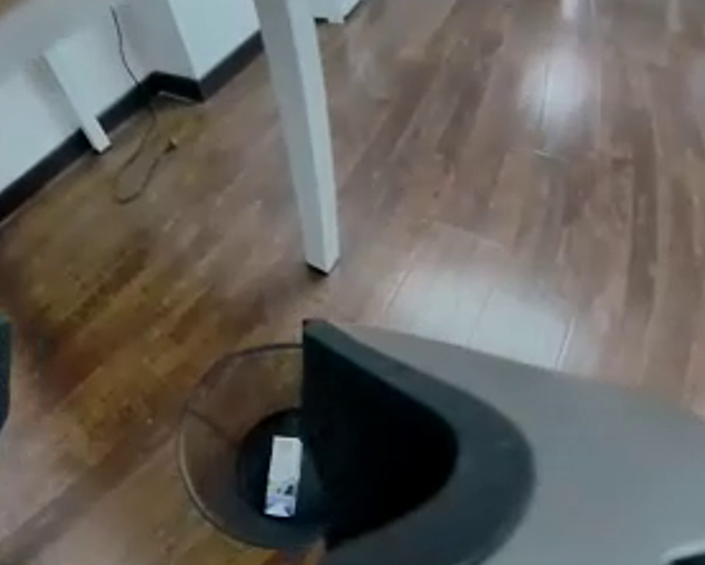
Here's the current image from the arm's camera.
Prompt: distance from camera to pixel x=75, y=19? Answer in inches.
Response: ~6.3 in

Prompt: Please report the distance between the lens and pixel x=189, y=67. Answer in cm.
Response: ~107.9 cm

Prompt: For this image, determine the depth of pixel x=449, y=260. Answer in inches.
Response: ~35.2 in

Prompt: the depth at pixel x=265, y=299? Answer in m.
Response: ~0.849 m

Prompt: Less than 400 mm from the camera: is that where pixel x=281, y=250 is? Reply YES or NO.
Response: NO

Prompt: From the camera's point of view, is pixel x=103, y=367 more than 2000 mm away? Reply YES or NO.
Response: NO

